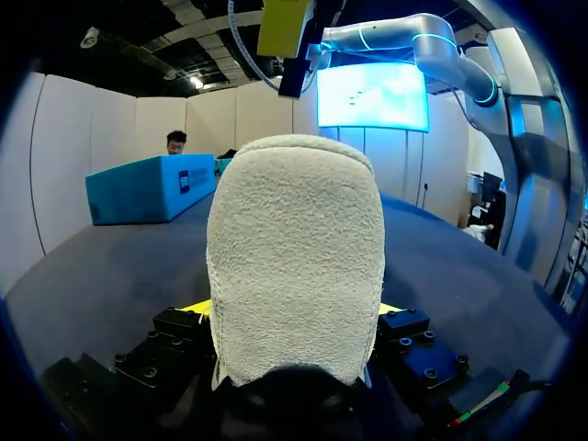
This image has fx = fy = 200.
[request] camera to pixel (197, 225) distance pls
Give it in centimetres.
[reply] Pixel (197, 225) appears at a camera distance of 33.8 centimetres.
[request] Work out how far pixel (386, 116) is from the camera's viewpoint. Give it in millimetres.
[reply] From the viewpoint of this photo, pixel (386, 116) is 1321 millimetres away.
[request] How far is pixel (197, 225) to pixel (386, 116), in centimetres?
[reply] distance from pixel (197, 225) to pixel (386, 116) is roughly 166.6 centimetres
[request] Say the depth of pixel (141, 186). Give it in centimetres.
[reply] From where the picture was taken, pixel (141, 186) is about 31.4 centimetres away.
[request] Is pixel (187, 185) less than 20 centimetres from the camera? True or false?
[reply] false
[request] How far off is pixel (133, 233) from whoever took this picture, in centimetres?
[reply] From the lens, pixel (133, 233) is about 29.2 centimetres away.
